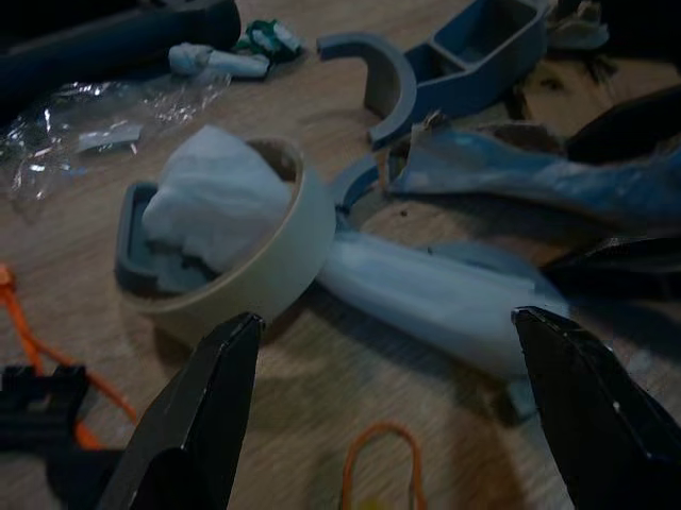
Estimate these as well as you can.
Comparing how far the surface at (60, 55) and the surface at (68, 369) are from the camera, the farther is the surface at (60, 55).
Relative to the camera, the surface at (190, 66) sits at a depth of 28.5 cm.
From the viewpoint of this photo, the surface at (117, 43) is 27.7 cm away.
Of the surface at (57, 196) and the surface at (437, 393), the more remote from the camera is the surface at (57, 196).
